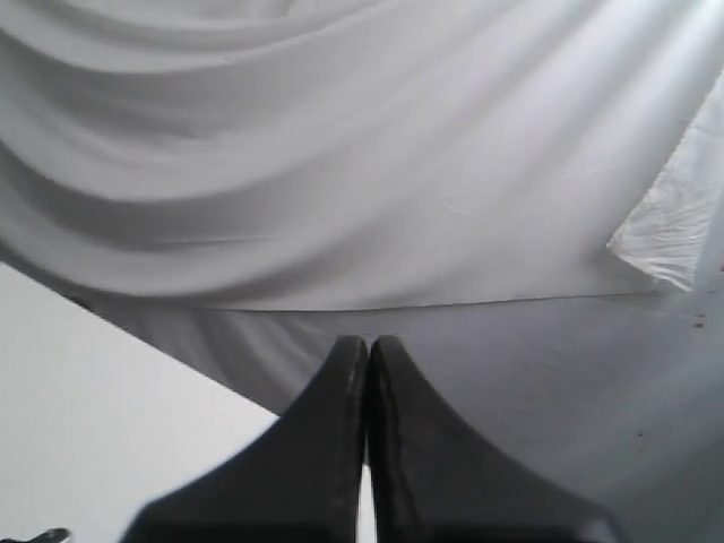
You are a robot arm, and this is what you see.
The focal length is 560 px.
So how far is point <283, 141> from point <600, 181>, in feet? Answer: 2.2 ft
Estimate the distance between the camera and point <482, 414>. Measure in feet. Answer: 4.1 ft
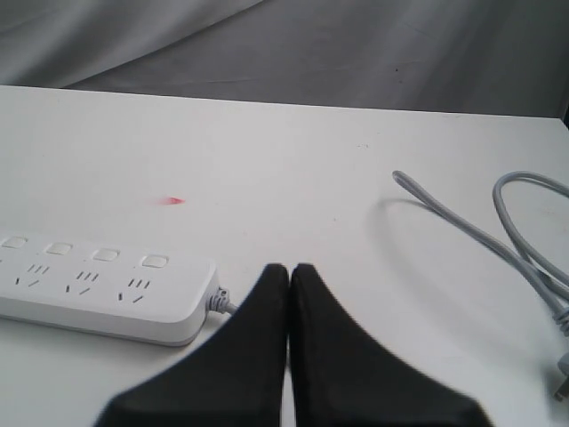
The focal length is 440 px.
So how far is point <186, 369> from point <74, 53>, in feet? Answer: 4.5 ft
Estimate the distance between the camera and point <85, 18>. Measure in feet. Answer: 3.9 ft
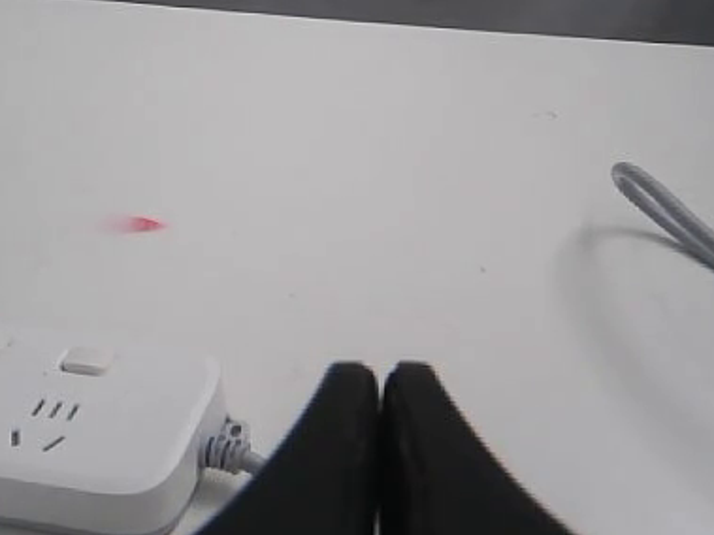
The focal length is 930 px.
So how far is point <191, 240> from point <519, 502>, in feet? Answer: 1.3 ft
Estimate the distance between the camera and point <166, 372>. Measure in feet. Answer: 1.1 ft
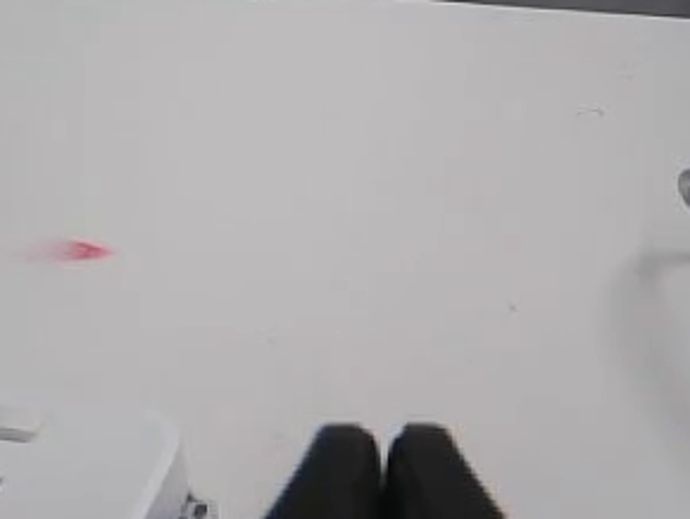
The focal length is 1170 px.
So how far is point <626, 329> from point <239, 160>, in feet? Answer: 0.6 ft
Estimate the distance between the camera and point <58, 394>. Measure in feet. Answer: 1.3 ft
